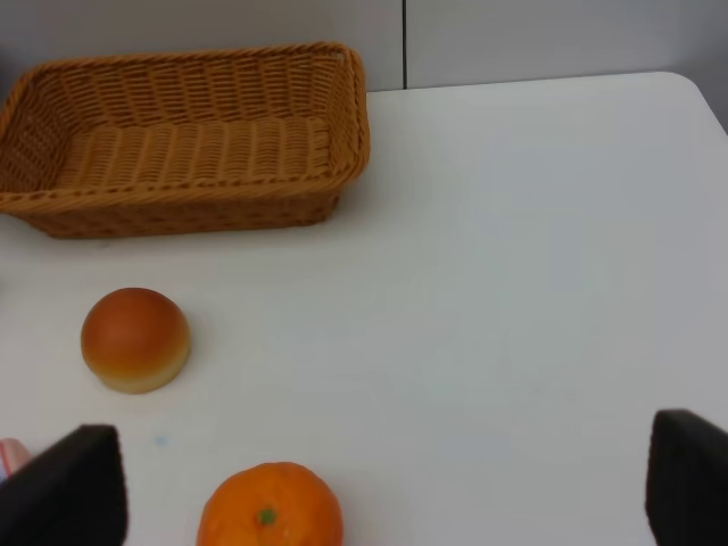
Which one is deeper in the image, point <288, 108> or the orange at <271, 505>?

Point <288, 108>.

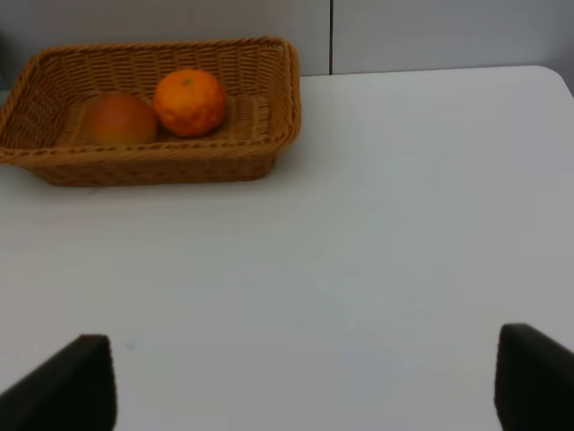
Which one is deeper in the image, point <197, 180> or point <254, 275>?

Point <197, 180>.

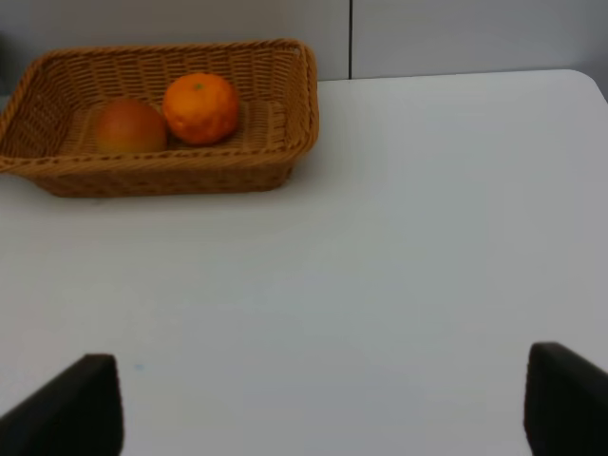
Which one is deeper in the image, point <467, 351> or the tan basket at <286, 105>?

The tan basket at <286, 105>.

